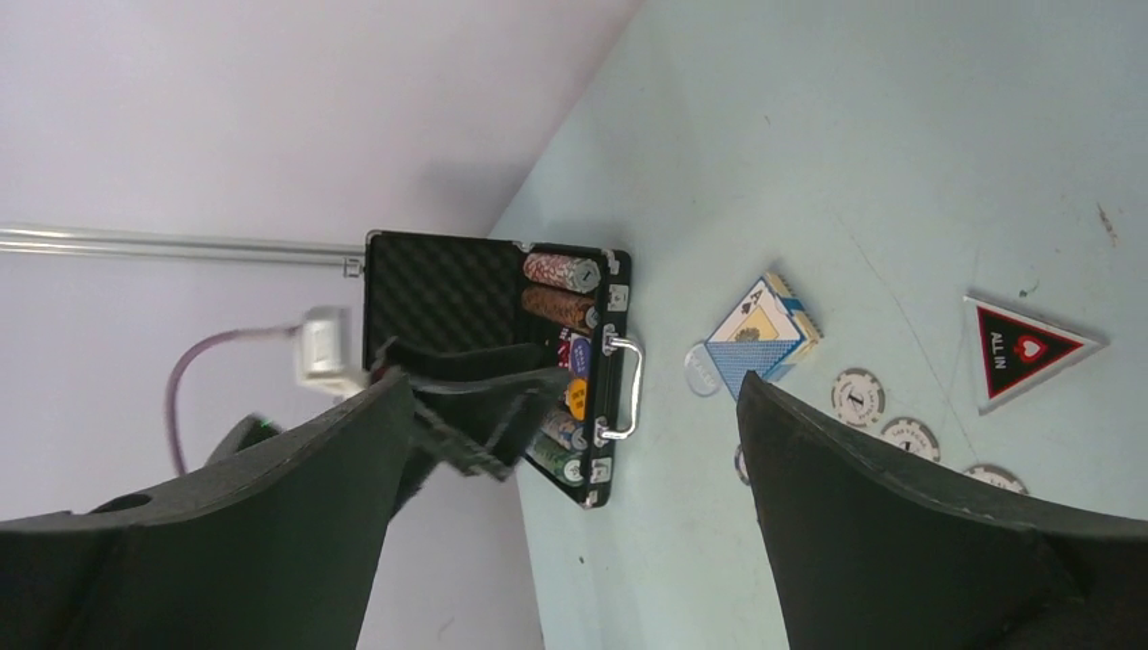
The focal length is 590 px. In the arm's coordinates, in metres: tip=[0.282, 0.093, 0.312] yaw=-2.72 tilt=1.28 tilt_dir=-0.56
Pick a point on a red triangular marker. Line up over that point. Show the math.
Red triangular marker: at (1030, 348)
Spot straight below the gripper: (1095, 366)
Offset right in the picture ~ -0.027 m
Offset up in the picture ~ 0.010 m
Picture right, in the arm's axes = (cos(yaw), sin(yaw)) = (cos(-2.72), sin(-2.72)) = (-0.912, -0.409)
Picture up, in the arm's axes = (-sin(yaw), cos(yaw)) = (0.409, -0.912)
Move = offset right * picture right + offset up * picture up = -0.027 * (-0.912, -0.409) + 0.010 * (0.409, -0.912) = (0.029, 0.002) m
Target = tip + move = (0.282, 0.093) + (0.029, 0.002) = (0.311, 0.095) m
Length of the move = sqrt(0.029**2 + 0.002**2) = 0.029 m
Lined up before the move (within 0.02 m)? 0.029 >= 0.02, so no
